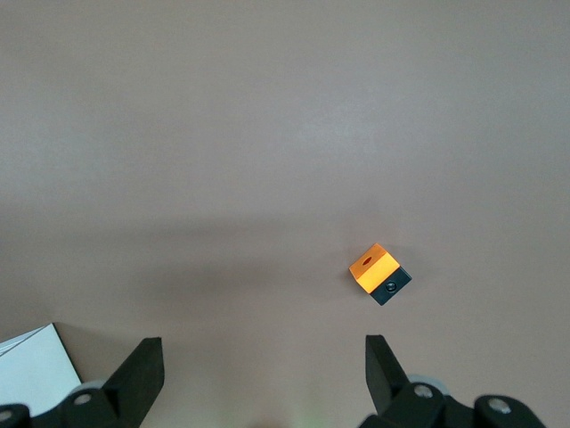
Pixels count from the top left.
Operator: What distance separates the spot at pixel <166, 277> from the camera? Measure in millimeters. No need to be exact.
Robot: 655 mm
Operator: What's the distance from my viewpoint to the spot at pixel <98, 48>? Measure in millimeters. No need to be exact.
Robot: 595 mm
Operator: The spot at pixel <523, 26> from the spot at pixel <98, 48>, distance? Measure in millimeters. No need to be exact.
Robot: 731 mm
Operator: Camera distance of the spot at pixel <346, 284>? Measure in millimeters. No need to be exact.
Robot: 653 mm
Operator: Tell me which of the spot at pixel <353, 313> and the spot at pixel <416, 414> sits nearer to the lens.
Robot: the spot at pixel <416, 414>
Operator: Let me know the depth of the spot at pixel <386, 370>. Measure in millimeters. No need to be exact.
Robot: 120 mm
